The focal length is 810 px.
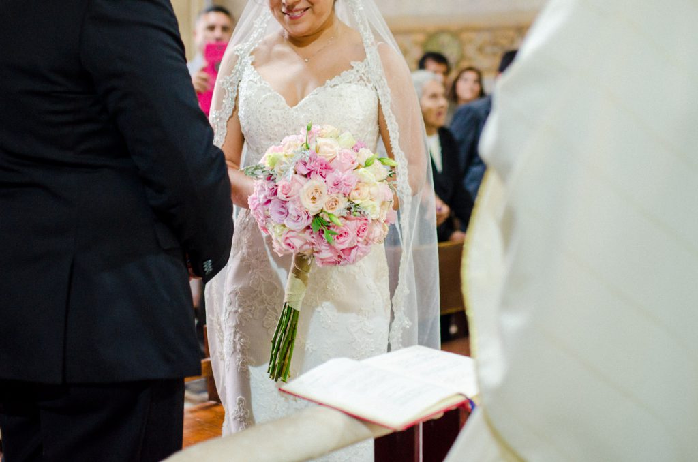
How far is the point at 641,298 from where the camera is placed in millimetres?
982

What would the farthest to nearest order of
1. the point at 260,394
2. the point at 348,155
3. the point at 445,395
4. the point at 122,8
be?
1. the point at 260,394
2. the point at 348,155
3. the point at 122,8
4. the point at 445,395

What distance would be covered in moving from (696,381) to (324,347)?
7.07 ft

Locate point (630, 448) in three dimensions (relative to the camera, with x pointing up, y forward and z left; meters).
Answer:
(-0.27, 0.99, -0.35)

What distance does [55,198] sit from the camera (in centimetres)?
186

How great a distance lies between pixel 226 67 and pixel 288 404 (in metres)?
1.35

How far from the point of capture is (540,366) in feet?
3.18

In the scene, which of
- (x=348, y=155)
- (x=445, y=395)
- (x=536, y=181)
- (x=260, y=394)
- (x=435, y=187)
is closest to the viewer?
(x=536, y=181)

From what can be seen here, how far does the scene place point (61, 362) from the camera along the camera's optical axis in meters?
1.85

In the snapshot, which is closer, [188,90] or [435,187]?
[188,90]

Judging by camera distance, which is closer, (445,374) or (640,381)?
(640,381)

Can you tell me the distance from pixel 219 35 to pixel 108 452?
435 cm

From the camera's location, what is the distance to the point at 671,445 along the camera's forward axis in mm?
1013

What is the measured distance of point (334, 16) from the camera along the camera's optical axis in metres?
3.19

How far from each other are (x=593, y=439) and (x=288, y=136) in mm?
1969

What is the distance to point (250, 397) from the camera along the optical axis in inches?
126

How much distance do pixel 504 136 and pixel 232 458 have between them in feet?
2.23

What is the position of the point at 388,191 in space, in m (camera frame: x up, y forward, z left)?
(0.14, 2.73, -0.13)

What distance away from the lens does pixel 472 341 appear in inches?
43.4

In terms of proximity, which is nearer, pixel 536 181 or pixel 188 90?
pixel 536 181

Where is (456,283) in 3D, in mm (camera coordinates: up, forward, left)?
(-358, 5449, -727)

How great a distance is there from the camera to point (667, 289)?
3.26ft

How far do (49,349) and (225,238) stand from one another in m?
0.51
